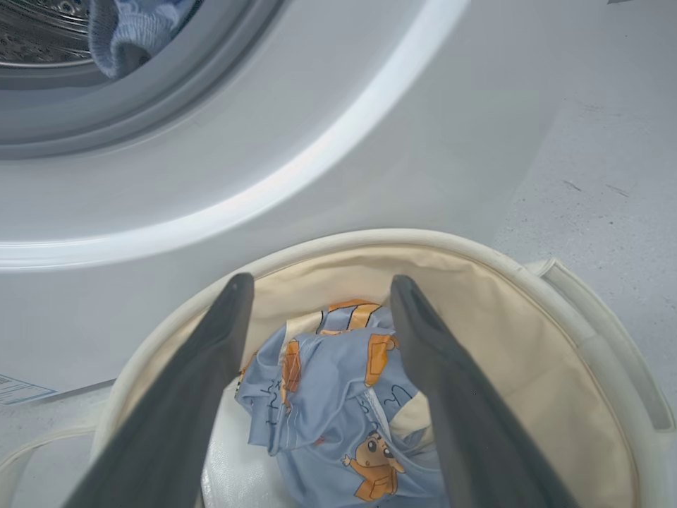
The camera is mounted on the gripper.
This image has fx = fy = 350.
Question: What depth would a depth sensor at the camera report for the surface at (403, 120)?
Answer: Around 22.8cm

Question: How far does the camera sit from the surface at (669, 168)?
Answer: Around 60.8cm

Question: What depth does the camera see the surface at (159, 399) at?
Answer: Around 6.8cm

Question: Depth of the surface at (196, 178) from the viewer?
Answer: Around 24.6cm

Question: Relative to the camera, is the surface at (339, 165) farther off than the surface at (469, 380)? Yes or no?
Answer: Yes

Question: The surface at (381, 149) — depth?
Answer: Around 24.3cm

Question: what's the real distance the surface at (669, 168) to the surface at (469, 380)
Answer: Around 80.7cm

